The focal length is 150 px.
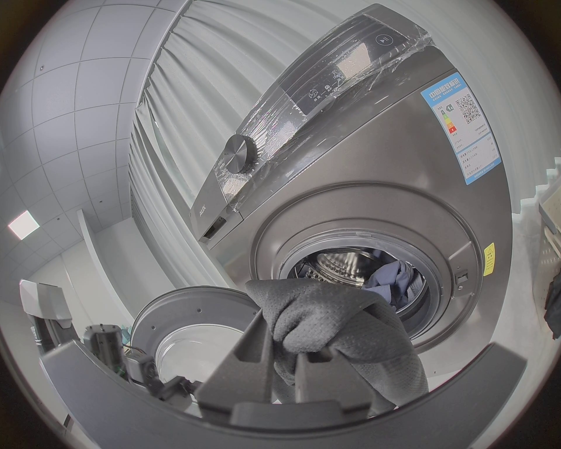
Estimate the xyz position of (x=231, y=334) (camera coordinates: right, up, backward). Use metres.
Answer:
(-0.115, -0.257, -0.299)

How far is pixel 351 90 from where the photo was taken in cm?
11.4

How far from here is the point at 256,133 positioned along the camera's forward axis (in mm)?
193

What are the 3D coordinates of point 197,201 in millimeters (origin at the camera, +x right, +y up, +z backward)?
(-203, 56, -344)

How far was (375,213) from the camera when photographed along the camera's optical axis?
0.567 feet

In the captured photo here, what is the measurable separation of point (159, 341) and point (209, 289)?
0.621 feet

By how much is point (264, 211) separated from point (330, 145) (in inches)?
5.50

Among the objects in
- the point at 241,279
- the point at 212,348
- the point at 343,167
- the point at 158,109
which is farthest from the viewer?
the point at 158,109

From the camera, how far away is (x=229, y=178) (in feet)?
0.814

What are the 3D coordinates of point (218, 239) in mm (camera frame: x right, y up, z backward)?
(-150, -36, -353)

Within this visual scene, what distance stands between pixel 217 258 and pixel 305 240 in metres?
0.278

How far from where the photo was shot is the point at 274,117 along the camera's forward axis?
171 mm

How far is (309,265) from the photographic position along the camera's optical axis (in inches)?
24.90

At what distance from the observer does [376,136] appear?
0.426 feet

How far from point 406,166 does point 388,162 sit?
0.021m

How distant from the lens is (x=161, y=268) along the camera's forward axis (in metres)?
2.850

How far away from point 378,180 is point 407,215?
59 millimetres

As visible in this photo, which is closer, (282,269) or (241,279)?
(282,269)

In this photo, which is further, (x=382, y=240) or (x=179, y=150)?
(x=179, y=150)

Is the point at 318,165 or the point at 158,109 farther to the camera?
the point at 158,109

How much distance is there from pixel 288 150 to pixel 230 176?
0.118 metres

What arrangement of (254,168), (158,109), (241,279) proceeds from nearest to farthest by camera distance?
1. (254,168)
2. (241,279)
3. (158,109)

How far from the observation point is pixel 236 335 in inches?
11.87
